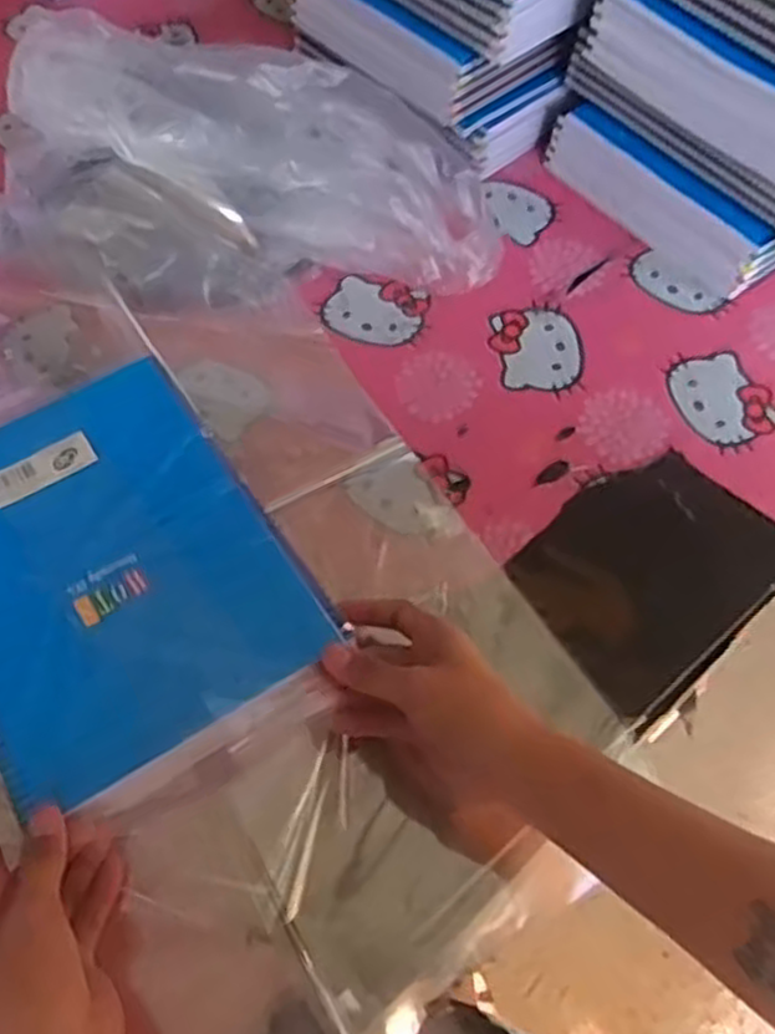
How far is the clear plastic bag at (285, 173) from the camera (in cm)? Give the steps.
Endpoints: (8, 148), (502, 245)
Physical size ≈ 38.0 cm
Apparent size = √((502 - 8)² + (245 - 148)²) = 503 px
Focal length ≈ 890 px
Distance from the camera = focal length × physical size / apparent size = 890 × 38.0 / 503 = 67.2 cm
